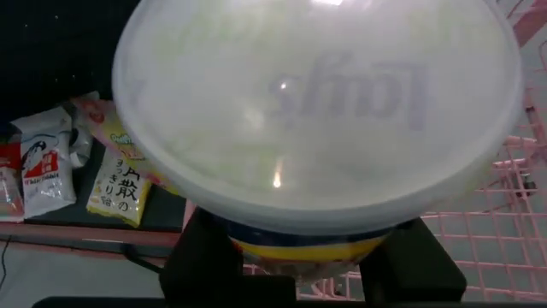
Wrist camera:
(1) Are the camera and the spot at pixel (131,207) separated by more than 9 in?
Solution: Yes
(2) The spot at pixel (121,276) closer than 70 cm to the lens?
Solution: No
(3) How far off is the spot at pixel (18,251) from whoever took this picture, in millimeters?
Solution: ~1197 mm
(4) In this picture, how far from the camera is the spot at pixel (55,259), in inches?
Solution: ~44.5 in
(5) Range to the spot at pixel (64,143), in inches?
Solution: ~22.1 in
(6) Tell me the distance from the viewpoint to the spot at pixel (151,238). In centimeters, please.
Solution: ~49.7 cm
